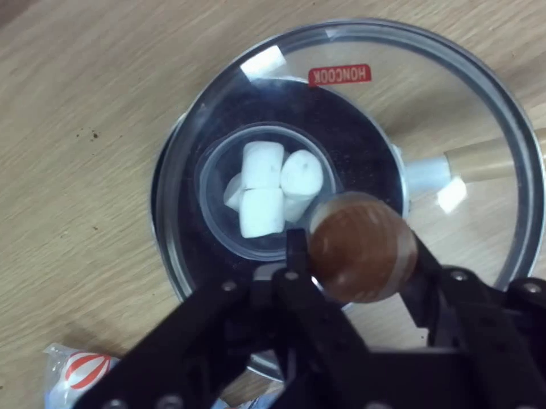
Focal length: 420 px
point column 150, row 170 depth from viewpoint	0.35 m
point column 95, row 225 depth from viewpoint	0.36 m
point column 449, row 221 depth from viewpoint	0.34 m
